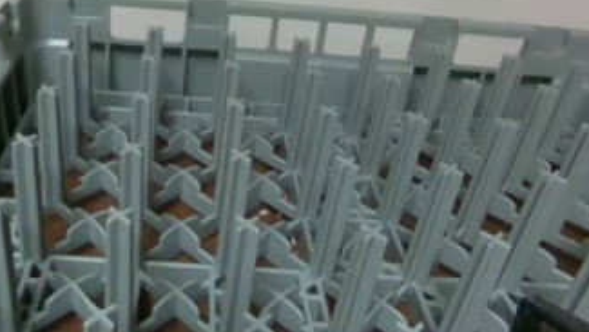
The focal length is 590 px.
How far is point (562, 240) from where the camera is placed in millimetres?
423

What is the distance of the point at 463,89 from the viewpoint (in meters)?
0.457

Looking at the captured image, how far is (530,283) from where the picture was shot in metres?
0.364

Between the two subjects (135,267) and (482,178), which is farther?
(482,178)

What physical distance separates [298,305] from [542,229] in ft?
0.448

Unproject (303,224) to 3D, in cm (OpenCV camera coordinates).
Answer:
(0.4, 3.6, 38.1)

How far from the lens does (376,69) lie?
1.524 ft

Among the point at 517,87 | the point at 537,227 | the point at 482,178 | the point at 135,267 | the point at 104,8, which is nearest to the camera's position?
the point at 135,267

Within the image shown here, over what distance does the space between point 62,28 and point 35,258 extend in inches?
8.15

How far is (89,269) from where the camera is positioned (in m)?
0.307

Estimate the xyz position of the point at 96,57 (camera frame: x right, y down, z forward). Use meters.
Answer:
(-0.155, -0.085, 0.442)

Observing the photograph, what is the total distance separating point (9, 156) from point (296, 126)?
21.3cm

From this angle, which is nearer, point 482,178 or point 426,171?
point 482,178

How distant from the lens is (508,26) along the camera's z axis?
487 millimetres

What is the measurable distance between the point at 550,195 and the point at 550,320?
0.260 metres

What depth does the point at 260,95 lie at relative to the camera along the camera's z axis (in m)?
0.483

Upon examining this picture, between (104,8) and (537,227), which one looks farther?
(104,8)

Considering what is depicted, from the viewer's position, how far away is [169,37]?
0.459m

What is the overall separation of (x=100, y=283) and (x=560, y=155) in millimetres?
383

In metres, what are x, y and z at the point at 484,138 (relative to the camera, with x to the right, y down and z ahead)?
(0.150, -0.023, 0.500)

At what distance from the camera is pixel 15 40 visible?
387 mm

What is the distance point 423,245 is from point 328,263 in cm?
5.4

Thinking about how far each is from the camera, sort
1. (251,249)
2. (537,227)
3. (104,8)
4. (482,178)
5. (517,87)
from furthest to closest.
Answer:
(517,87), (104,8), (482,178), (537,227), (251,249)
